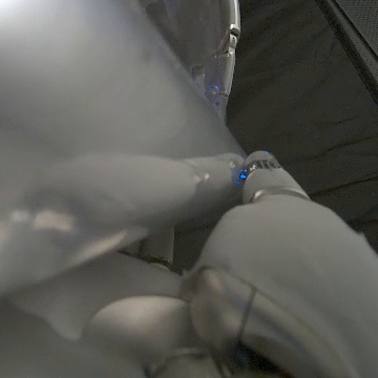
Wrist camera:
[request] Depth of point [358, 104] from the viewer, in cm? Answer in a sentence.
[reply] The distance from the camera to point [358, 104] is 78.4 cm.
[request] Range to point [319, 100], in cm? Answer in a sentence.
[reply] In this image, the depth of point [319, 100] is roughly 78.2 cm.
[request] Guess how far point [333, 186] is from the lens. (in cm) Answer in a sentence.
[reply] Seen from the camera, point [333, 186] lies at a depth of 69.6 cm.
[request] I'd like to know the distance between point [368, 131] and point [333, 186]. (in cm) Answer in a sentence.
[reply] Measured in 3D, the distance from point [368, 131] to point [333, 186] is 18.7 cm.
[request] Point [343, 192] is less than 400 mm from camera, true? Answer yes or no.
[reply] no
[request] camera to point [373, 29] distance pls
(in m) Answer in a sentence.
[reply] Point [373, 29] lies at roughly 1.318 m from the camera.
